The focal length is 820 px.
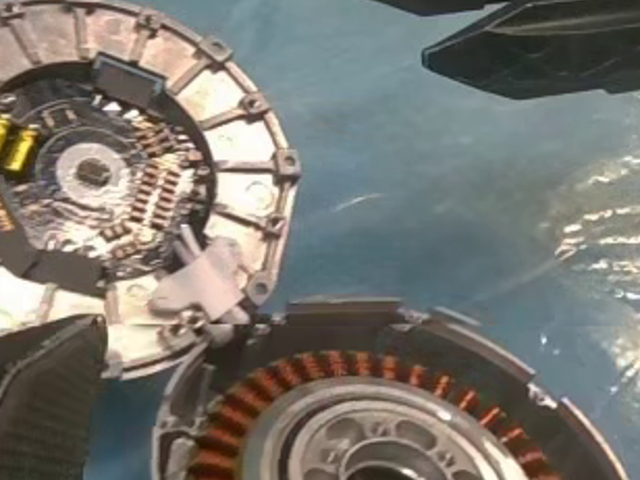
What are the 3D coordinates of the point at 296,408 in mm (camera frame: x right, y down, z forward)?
(-5, 34, 165)

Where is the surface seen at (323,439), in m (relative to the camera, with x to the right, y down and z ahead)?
(0.001, 0.039, 0.160)

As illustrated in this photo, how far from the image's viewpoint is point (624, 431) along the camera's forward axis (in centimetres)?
22.7

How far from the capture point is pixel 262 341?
17.5cm

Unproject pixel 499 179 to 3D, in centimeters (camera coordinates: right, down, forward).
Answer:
(7.0, -2.3, 32.5)

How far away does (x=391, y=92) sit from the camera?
36.5 centimetres

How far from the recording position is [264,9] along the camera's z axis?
40.7 cm

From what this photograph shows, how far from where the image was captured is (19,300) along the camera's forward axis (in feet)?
0.519

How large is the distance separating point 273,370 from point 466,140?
7.75 inches

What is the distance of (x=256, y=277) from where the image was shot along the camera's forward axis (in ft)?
0.578

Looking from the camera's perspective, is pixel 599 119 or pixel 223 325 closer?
pixel 223 325

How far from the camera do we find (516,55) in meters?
0.221

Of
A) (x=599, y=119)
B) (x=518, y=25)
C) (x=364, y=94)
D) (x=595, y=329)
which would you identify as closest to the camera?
(x=518, y=25)

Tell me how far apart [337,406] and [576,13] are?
0.434 ft

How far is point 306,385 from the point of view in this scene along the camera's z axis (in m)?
0.171

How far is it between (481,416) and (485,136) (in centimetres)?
19.5

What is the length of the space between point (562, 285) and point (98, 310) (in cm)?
16.9

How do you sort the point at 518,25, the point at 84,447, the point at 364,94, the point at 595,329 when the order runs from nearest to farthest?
the point at 84,447, the point at 518,25, the point at 595,329, the point at 364,94

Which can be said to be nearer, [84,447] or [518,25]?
[84,447]

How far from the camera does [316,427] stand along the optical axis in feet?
0.528

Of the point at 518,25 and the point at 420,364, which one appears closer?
the point at 420,364

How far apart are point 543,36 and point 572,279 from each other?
0.094 metres
